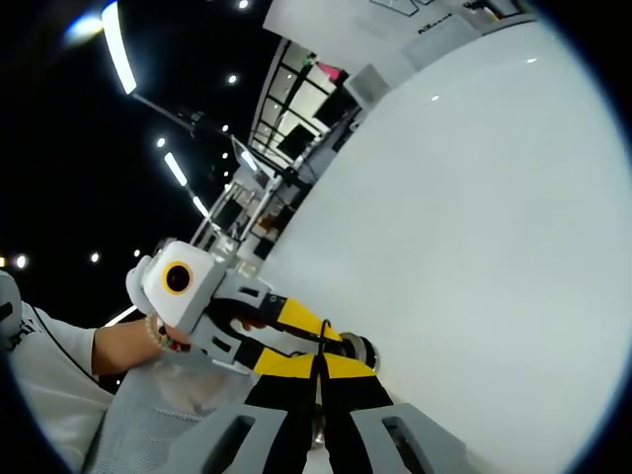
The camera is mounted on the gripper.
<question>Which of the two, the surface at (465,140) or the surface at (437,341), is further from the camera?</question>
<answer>the surface at (465,140)</answer>
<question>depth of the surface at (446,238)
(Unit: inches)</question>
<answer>approx. 5 inches</answer>
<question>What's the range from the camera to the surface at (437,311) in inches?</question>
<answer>approx. 4 inches</answer>
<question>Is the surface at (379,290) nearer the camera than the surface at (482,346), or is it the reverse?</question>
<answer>the surface at (482,346)</answer>
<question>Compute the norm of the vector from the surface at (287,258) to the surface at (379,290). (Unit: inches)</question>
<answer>approx. 12 inches</answer>
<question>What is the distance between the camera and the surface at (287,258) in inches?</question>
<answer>approx. 17 inches</answer>
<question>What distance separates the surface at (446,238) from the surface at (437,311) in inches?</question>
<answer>approx. 2 inches</answer>
